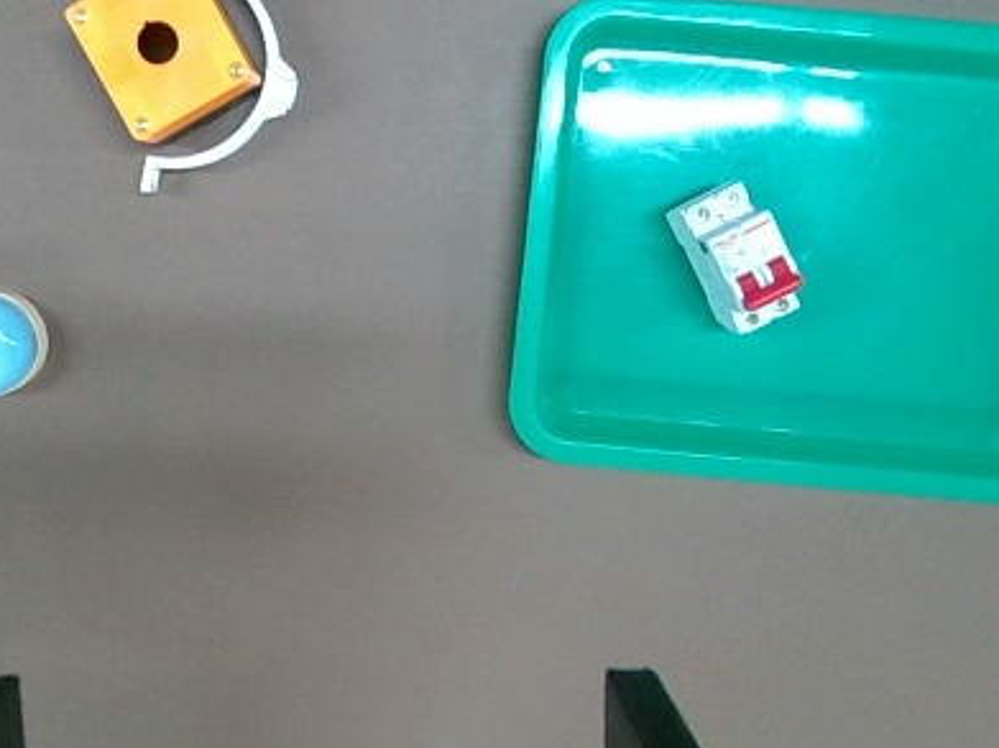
I need to know whether the green tray at column 578, row 404 is less than 20 cm from the hand's fingertips. Yes or no?
=> no
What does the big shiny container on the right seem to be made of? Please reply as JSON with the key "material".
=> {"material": "plastic"}
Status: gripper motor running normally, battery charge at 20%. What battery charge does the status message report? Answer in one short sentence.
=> The battery charge is reported as 20%.
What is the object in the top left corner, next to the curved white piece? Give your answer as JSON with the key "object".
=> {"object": "orange-yellow square box with a round hole in its face"}
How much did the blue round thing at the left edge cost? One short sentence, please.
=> I can't tell its price from the photo.
